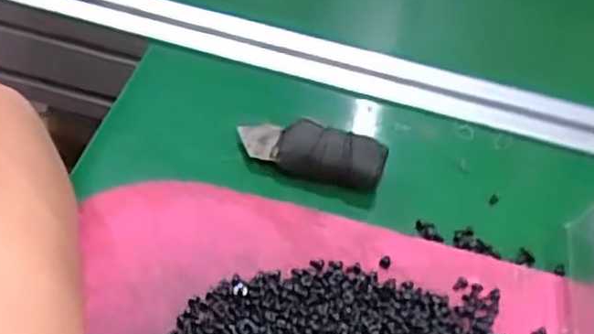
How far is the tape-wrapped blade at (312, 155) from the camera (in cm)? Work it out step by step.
Edge pixels: (237, 129), (383, 172)
True size ≈ 7.6 cm
Size in pixels = sqrt((383 - 237)^2 + (172 - 129)^2) = 152 px
Focal length ≈ 680 px
Depth = focal length * true size / size in pixels = 680 * 7.6 / 152 = 34.0 cm
